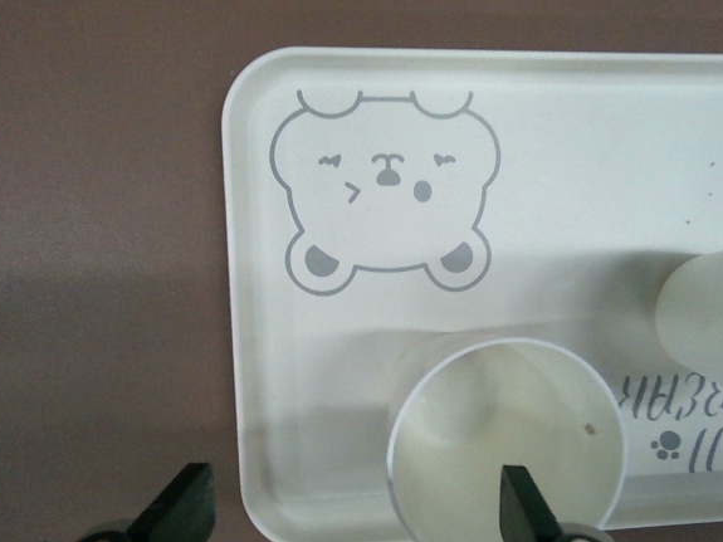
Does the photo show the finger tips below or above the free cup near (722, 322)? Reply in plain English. The finger tips appear below the free cup near (722, 322) in the photo.
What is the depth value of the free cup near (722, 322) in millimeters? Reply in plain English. The free cup near (722, 322) sits 188 mm from the camera.
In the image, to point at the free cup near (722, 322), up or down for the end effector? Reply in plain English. Judging by the wrist camera, the tool tip reaches alignment with the free cup near (722, 322) by moving up.
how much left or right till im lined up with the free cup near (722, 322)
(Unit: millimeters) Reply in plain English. The off-center distance of the free cup near (722, 322) from the gripper centerline is 141 mm to the right.
